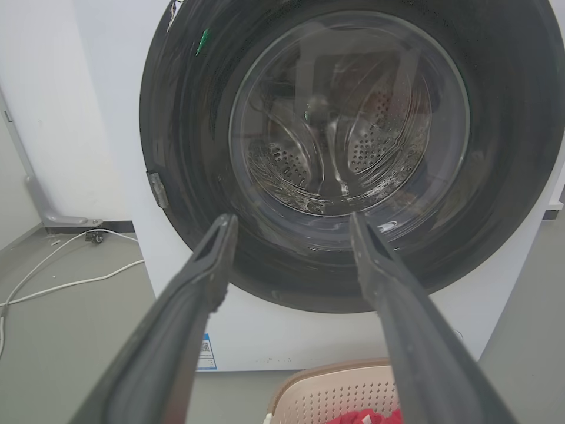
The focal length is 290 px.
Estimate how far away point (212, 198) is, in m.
0.38
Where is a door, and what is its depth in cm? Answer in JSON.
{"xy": [490, 118], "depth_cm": 33.6}
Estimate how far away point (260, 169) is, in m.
0.42
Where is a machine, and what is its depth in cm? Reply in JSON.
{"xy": [113, 118], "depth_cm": 35.0}
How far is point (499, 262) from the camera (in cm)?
46.0
